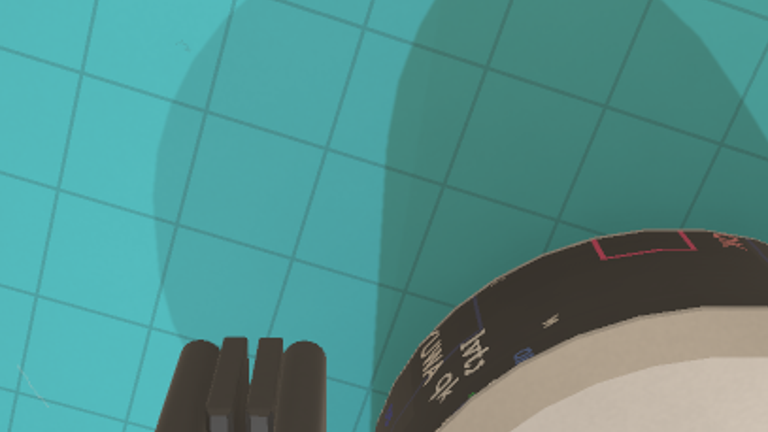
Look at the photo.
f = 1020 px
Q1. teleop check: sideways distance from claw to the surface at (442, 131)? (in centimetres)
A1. 2.2 centimetres to the right

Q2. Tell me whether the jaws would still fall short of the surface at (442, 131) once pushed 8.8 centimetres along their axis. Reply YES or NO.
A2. NO

